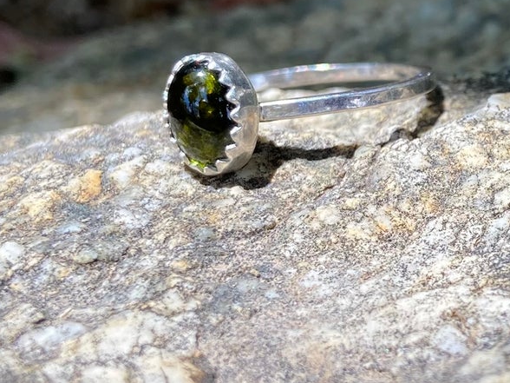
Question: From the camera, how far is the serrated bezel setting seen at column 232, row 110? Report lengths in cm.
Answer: 13.8 cm

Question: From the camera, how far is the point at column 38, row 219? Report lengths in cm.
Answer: 13.3 cm

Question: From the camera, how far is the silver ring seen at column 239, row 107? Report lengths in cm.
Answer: 13.8 cm

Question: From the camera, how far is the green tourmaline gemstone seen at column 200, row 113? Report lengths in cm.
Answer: 13.8 cm

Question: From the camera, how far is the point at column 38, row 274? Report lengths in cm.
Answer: 12.7 cm

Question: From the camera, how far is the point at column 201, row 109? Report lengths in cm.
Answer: 13.8 cm

